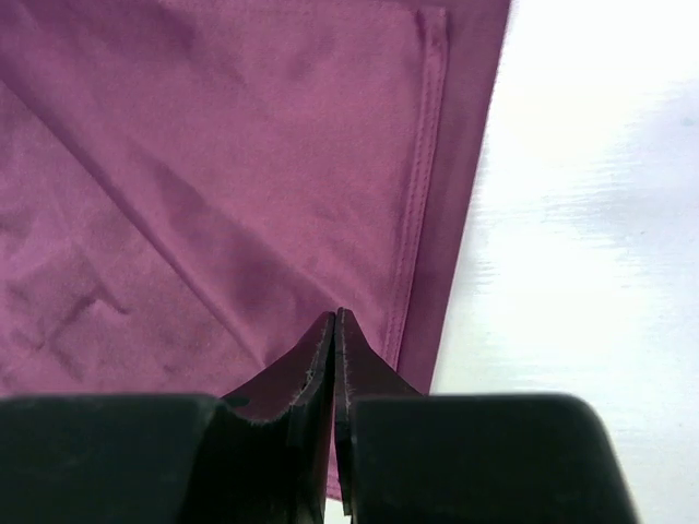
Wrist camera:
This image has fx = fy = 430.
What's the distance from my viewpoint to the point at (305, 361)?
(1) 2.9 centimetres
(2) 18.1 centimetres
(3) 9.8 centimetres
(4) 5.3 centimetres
(3)
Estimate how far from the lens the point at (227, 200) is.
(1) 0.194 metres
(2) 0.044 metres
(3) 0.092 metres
(1)
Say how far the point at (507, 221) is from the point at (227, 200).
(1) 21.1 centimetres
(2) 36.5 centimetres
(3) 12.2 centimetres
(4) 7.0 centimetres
(3)
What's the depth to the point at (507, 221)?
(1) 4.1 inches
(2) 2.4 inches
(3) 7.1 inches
(3)
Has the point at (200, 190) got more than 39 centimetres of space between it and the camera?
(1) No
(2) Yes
(1)
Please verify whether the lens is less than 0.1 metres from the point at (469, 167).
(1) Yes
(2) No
(2)
